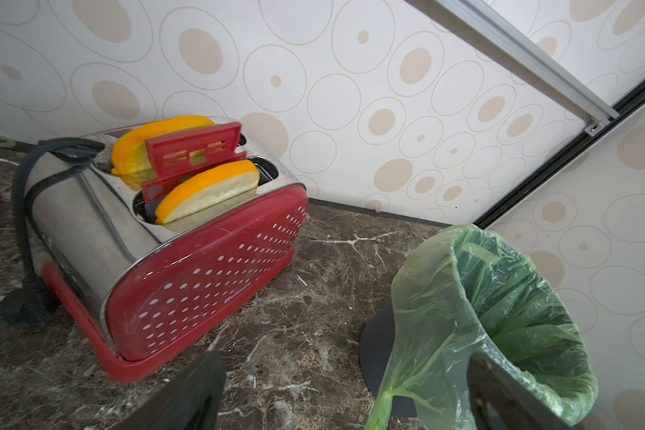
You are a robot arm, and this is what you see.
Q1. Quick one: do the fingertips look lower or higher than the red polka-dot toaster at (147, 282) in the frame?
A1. lower

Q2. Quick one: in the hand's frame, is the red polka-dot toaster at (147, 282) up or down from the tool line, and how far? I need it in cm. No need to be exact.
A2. 4 centimeters down

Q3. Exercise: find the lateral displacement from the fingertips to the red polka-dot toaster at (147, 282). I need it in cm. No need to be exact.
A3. 15 centimeters left

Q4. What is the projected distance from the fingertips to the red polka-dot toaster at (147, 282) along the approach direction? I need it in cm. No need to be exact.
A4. 9 centimeters

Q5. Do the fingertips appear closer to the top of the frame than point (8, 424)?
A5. yes

